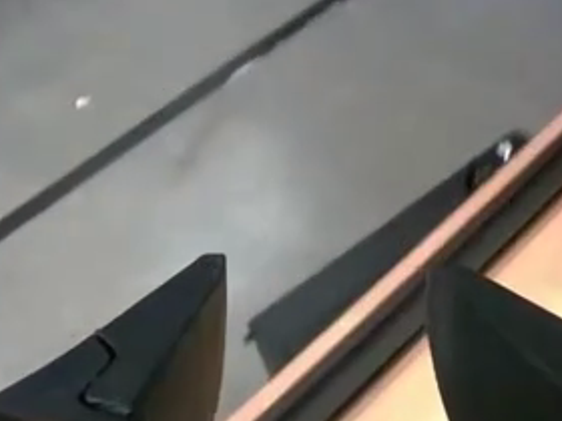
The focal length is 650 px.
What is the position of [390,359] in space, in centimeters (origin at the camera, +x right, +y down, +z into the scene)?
(5.1, 7.0, 31.1)

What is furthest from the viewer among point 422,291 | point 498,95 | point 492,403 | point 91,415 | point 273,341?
point 498,95

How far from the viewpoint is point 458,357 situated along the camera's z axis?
0.303 feet

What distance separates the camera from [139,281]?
1460mm

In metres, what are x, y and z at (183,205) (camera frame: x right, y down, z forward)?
(-0.240, -0.014, 1.593)

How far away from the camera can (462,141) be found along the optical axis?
1.575 metres

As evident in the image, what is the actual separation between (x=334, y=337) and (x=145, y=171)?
1441 mm

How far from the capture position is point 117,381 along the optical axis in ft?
0.211

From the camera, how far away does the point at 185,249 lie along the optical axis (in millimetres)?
1499

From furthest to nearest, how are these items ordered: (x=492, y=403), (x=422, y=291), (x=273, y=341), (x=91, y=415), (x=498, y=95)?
(x=498, y=95) → (x=273, y=341) → (x=422, y=291) → (x=492, y=403) → (x=91, y=415)

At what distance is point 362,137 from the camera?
64.71 inches

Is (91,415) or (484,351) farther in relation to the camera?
(484,351)

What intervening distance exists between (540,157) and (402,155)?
4.040ft

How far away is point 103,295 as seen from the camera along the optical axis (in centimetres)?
145.1

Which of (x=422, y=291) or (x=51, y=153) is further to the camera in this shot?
(x=51, y=153)

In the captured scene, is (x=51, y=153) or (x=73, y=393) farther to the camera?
(x=51, y=153)

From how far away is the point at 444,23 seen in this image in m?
1.894

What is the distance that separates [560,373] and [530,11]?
6.602ft

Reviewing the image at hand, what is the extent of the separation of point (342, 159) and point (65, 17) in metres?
1.307

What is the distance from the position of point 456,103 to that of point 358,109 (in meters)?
0.252

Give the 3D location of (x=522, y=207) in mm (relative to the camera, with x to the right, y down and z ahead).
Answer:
(128, -2, 348)

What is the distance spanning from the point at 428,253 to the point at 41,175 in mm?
1608

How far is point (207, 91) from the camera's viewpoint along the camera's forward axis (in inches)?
73.90
